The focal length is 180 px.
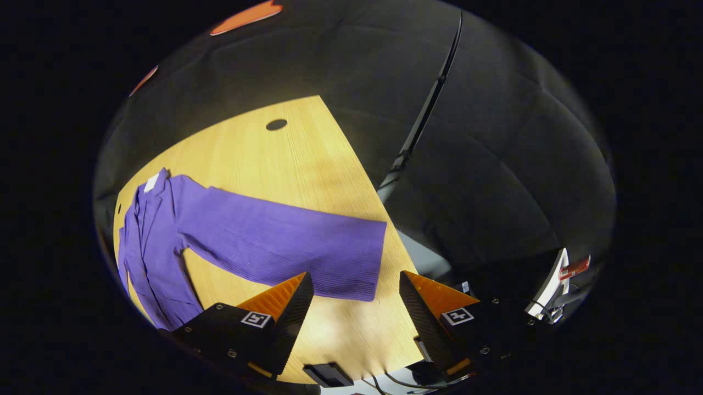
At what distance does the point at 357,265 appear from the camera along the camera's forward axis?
0.22 meters

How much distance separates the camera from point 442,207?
0.77 metres

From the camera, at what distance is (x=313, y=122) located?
363 mm

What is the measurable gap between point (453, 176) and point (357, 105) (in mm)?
478

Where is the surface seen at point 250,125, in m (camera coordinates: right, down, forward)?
(-0.256, -0.219, 0.351)

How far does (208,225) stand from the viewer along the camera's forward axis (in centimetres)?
21.6

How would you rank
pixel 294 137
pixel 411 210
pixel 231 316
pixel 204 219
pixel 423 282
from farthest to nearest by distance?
pixel 411 210 > pixel 294 137 > pixel 204 219 > pixel 423 282 > pixel 231 316

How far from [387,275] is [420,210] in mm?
795

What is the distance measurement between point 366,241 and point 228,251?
0.662ft

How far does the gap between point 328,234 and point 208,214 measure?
0.21m

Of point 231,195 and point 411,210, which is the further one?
point 411,210

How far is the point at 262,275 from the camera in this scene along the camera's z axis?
7.74 inches

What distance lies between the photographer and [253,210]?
240 mm

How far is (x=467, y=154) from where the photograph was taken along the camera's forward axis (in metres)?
0.51

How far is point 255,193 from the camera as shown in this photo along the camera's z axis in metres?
0.26

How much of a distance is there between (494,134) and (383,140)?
1.435ft

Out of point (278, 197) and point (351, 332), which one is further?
point (278, 197)

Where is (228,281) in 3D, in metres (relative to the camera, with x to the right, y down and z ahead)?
(-0.181, 0.130, 0.186)

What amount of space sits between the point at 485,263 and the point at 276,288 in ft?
3.06

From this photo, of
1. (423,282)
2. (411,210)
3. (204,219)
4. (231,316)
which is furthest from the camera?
(411,210)

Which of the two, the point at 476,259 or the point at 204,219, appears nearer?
the point at 204,219

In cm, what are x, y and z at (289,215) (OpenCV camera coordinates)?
(-9.2, 2.0, 24.6)

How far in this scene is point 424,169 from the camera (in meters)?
0.74
